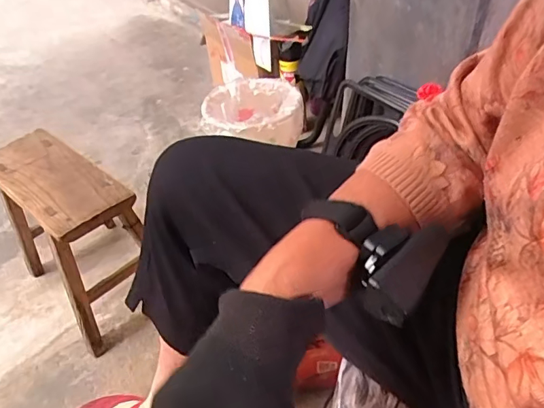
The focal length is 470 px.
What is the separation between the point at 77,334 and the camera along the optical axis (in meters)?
0.907

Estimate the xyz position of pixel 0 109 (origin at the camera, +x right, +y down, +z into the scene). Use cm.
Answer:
(-90.4, -31.6, 153.5)

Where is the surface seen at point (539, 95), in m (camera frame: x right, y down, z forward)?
(0.139, -0.056, 0.247)

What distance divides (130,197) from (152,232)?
273mm

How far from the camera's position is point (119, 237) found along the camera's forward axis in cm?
109.6

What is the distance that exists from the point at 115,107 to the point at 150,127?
0.200 meters

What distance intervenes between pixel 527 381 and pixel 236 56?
1.213 metres

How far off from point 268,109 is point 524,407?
0.944 m

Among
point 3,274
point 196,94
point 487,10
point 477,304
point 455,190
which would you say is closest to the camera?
point 477,304

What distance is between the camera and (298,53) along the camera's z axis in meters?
1.115

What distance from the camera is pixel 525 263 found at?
0.809ft

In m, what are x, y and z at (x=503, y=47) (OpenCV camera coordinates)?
(0.146, -0.098, 0.299)

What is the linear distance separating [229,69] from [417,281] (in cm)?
118.6

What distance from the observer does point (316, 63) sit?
1.052 meters

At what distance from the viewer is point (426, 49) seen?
791 mm

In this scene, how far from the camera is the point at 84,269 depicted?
1.024 metres

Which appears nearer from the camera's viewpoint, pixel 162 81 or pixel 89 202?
pixel 89 202

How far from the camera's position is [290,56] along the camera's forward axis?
3.715ft

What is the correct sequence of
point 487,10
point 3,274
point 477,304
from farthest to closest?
point 3,274
point 487,10
point 477,304

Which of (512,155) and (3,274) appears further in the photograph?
(3,274)

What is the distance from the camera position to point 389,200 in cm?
33.0

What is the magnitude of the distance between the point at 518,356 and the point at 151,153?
118.3 cm

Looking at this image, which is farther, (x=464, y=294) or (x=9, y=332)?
(x=9, y=332)
